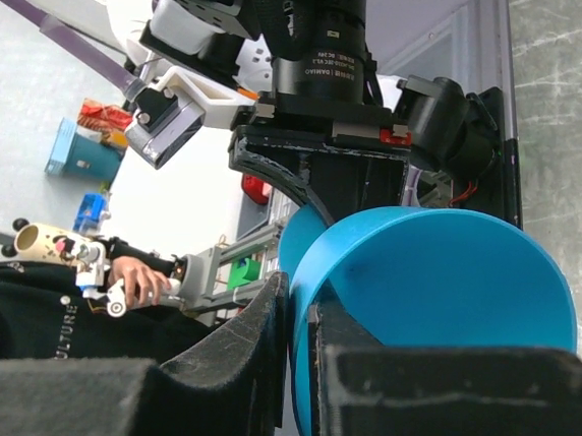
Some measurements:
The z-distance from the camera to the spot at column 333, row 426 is 3.1 centimetres.
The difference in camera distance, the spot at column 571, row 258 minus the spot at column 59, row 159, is -217.0 centimetres.
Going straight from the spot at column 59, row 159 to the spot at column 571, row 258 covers 269.9 centimetres.
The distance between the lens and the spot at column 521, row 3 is 56.4 centimetres.
